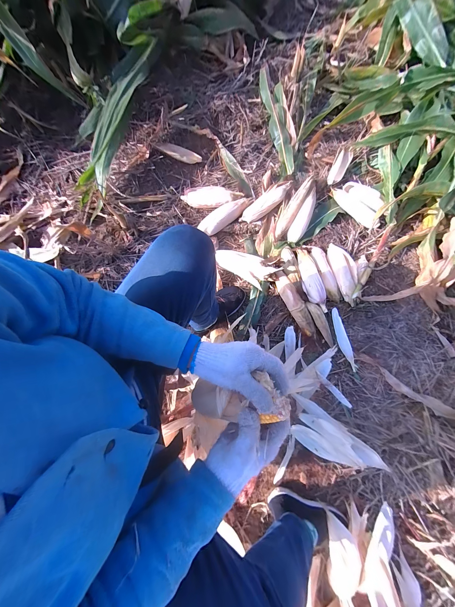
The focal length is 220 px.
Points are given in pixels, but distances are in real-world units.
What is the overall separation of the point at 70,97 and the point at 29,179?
44.4 centimetres

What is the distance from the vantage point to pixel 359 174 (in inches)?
40.37

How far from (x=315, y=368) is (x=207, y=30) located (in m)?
1.784

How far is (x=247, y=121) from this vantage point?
110.4 centimetres

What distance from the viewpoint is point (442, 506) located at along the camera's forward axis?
0.691m

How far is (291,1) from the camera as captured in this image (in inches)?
55.72

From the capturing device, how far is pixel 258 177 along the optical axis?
1.000 metres

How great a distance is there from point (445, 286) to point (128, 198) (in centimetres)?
129.3

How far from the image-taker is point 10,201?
1.066m

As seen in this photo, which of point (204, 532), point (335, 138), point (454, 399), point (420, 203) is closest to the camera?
point (204, 532)

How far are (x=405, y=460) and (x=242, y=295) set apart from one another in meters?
0.752

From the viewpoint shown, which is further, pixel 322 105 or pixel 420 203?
pixel 322 105

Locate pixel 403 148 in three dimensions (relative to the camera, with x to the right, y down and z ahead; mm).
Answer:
(791, -694, 1003)

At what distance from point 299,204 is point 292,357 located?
1.976 ft

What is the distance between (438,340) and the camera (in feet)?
2.792

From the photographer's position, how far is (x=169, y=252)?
15.61 inches

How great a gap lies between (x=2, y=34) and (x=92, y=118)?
1.414 feet

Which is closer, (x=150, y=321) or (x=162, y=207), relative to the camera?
(x=150, y=321)

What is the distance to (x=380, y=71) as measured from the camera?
112.3cm

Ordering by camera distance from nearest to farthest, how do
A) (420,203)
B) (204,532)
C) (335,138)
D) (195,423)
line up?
1. (204,532)
2. (195,423)
3. (420,203)
4. (335,138)

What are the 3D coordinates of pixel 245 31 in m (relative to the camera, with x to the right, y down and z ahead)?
(0.096, -1.473, 1.211)

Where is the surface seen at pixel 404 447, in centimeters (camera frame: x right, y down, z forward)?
(56.8, 46.3, 71.9)

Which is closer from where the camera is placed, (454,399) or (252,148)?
(454,399)
